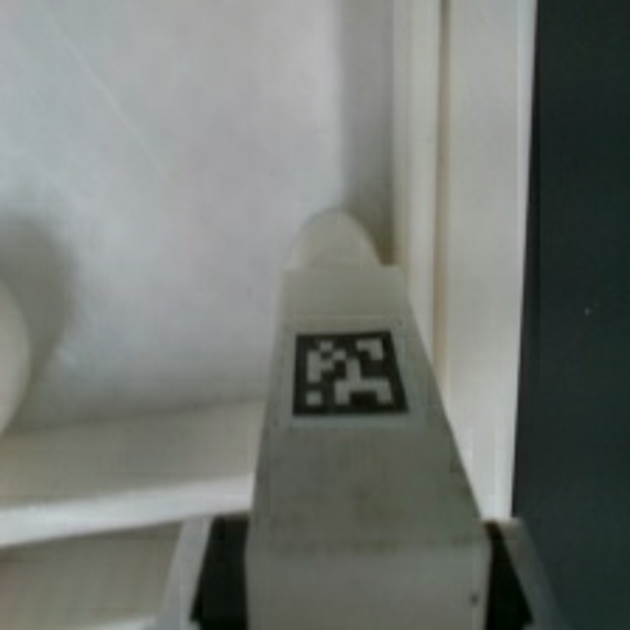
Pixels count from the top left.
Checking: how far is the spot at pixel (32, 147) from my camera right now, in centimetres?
13.6 cm
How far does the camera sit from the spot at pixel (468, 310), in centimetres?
12.3 cm
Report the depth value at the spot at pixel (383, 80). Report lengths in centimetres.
13.7 cm
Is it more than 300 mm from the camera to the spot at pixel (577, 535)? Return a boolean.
false
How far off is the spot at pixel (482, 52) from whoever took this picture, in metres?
0.109 m
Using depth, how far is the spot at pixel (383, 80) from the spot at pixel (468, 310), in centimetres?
4.7 cm
